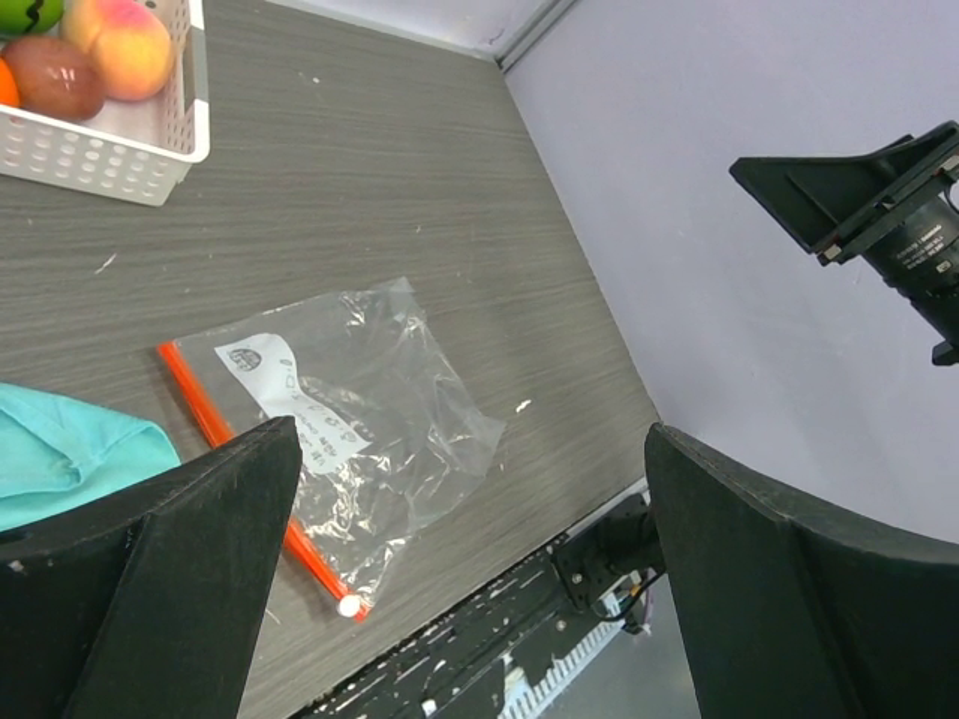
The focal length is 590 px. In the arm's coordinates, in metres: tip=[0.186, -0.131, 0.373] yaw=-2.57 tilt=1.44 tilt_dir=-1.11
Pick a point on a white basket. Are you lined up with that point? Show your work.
White basket: pixel (138, 149)
Going straight down, the gripper lands at: (139, 590)
Offset right in the image: about -0.096 m
Offset up in the image: about 0.284 m
Image right, in the arm's axes = (cos(yaw), sin(yaw)) = (cos(-2.57), sin(-2.57)) = (-0.841, -0.541)
Image up, in the arm's axes = (-sin(yaw), cos(yaw)) = (0.541, -0.841)
Move = offset right * image right + offset up * image up = -0.096 * (-0.841, -0.541) + 0.284 * (0.541, -0.841) = (0.234, -0.187) m
Target = tip + move = (0.186, -0.131) + (0.234, -0.187) = (0.420, -0.318) m
Length of the move = sqrt(0.234^2 + (-0.187)^2) = 0.300 m
Lined up (within 0.02 m)? 0.300 >= 0.02, so no
